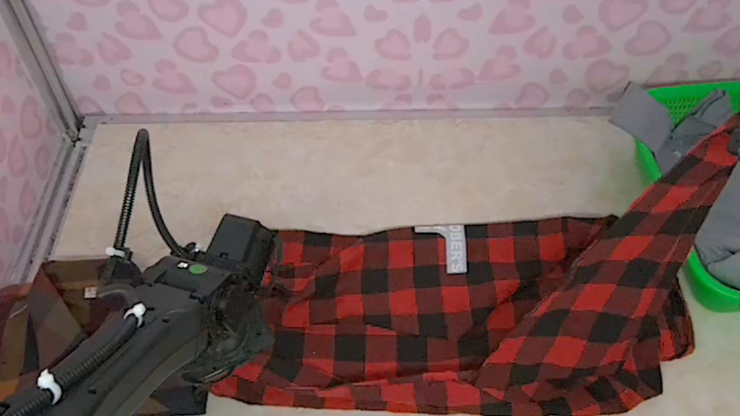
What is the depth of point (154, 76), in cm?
120.6
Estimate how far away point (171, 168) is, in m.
1.182
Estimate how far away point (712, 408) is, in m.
0.911
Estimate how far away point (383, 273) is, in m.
1.023
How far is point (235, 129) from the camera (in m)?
1.217
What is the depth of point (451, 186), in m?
1.135
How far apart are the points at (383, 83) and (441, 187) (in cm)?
20.8
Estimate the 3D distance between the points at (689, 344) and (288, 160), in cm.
64.1
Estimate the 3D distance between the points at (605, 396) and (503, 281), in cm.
19.1
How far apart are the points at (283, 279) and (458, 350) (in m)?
0.254
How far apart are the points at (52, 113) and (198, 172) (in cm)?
27.1
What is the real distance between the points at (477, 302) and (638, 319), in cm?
21.7
